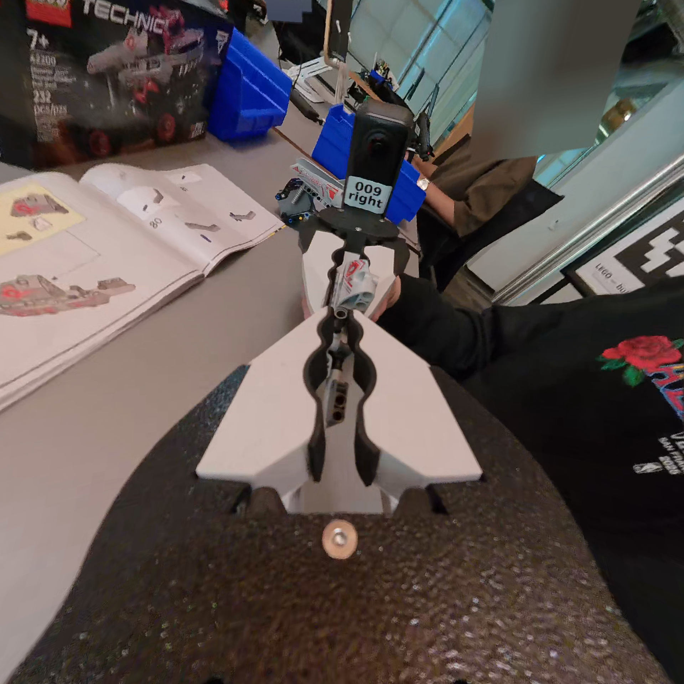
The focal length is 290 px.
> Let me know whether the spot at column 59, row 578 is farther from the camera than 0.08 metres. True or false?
True.
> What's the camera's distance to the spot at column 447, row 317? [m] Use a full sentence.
The estimated depth of the spot at column 447, row 317 from the camera is 0.373 metres.
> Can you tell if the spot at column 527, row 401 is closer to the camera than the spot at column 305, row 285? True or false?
False.
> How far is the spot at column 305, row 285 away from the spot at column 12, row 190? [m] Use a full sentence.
The straight-line distance between the spot at column 305, row 285 and the spot at column 12, row 190 is 0.220 metres.
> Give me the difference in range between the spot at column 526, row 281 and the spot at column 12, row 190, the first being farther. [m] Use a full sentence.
From the camera, the spot at column 526, row 281 is more distant than the spot at column 12, row 190 by 3.208 metres.
